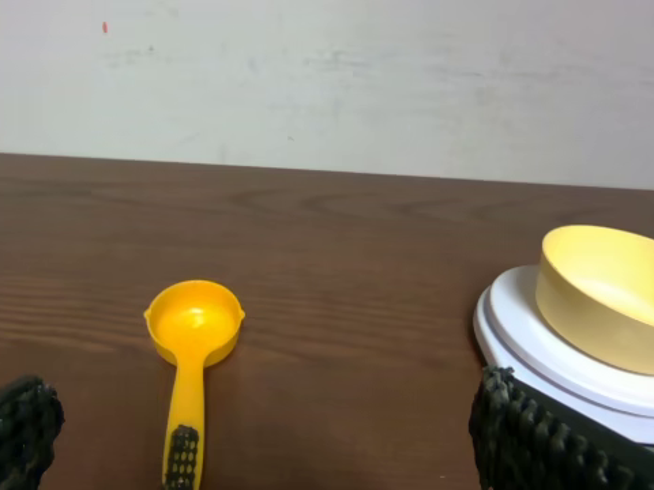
Tell me whether the white scale at (642, 406) or the pale-yellow bowl at (617, 291) is closer to the end effector's fingertips. Answer in a sentence. My pick is the white scale.
Need the left-right offset of the yellow scoop at (194, 315) wrt the fingertips. [millimeters] Tell me briefly. Roughly 55 millimetres left for the yellow scoop at (194, 315).
